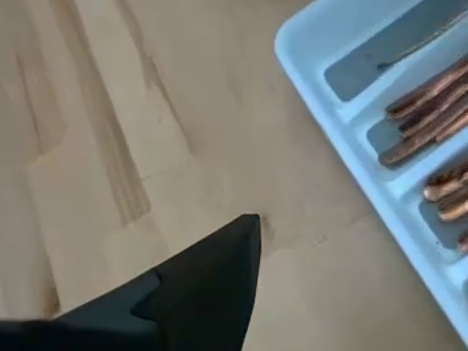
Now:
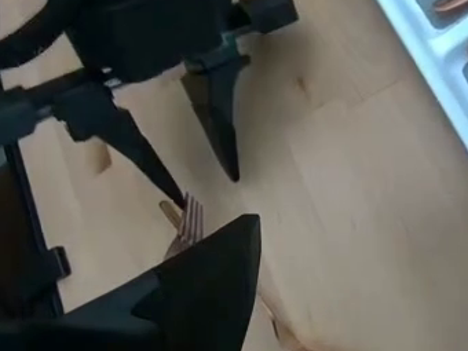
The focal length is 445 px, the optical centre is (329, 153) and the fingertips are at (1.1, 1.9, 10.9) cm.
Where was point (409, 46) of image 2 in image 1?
[364, 186]
